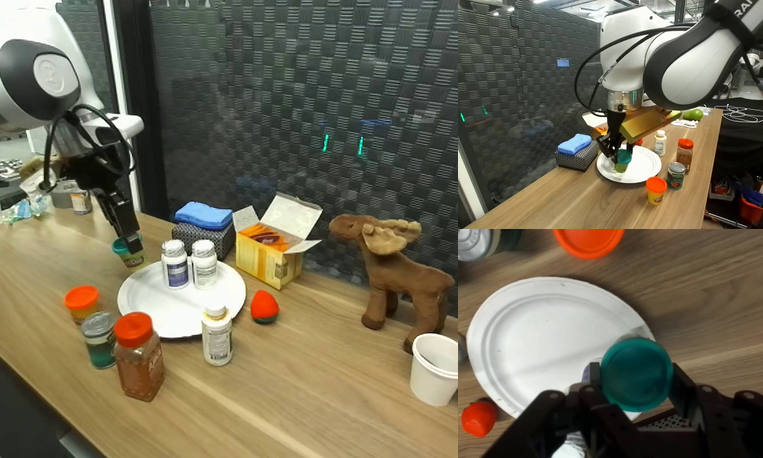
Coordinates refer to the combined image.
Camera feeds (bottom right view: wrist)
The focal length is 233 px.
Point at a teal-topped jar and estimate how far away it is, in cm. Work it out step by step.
Position in the image: (638, 371)
Endpoints: (609, 348), (663, 401)
Size in the image = √((663 − 609)² + (401 − 348)²) = 76 px
Actual size ≈ 5.2 cm
Depth = focal length × actual size ÷ size in the image = 233 × 5.2 ÷ 76 = 15.9 cm
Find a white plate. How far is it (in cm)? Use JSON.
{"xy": [539, 334], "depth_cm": 26.6}
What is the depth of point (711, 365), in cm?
26.1
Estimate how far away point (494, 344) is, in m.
0.274
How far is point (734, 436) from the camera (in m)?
0.083
